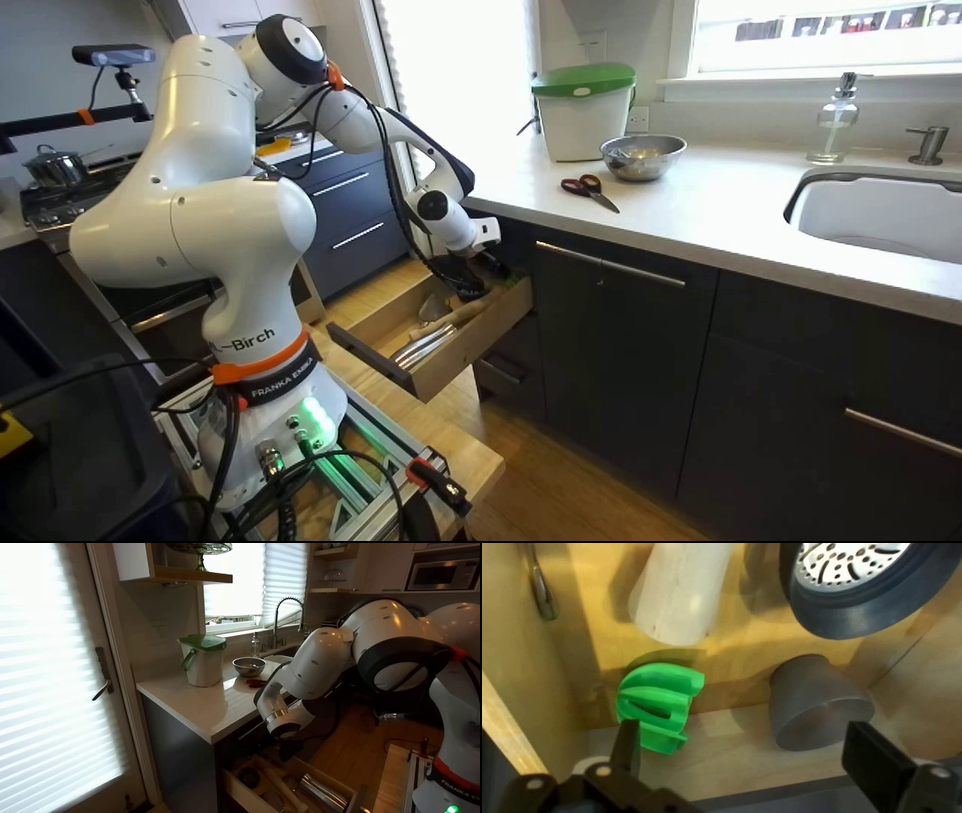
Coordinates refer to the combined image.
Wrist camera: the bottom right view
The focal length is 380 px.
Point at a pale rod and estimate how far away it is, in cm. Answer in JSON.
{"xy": [691, 570], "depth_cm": 15.5}
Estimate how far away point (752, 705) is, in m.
0.32
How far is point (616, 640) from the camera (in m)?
0.23
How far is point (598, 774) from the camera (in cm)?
11.2
